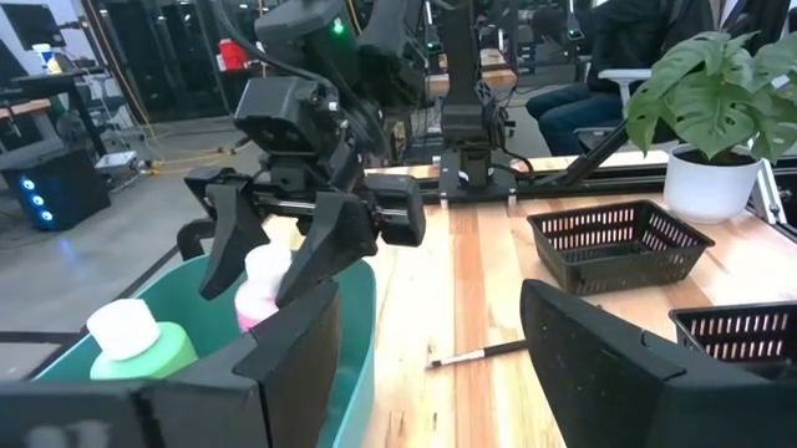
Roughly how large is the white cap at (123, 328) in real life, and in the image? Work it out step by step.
Actual size ≈ 3.2 cm
Endpoints: (109, 302), (137, 354)
Size in the image = √((137 - 109)² + (354 - 302)²) = 59 px
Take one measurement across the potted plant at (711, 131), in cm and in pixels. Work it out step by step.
Actual size ≈ 23.1 cm
Endpoints: (711, 32), (711, 223)
Size in the image = 223 - 32 = 191 px
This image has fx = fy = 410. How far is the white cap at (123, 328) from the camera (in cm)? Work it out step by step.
Depth = focal length × actual size / size in the image = 410 × 3.2 / 59 = 22.2 cm
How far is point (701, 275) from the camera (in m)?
0.437
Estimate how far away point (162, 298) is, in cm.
33.1
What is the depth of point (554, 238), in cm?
49.8
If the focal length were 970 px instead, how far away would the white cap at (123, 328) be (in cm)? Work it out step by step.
Depth = focal length × actual size / size in the image = 970 × 3.2 / 59 = 52.6 cm
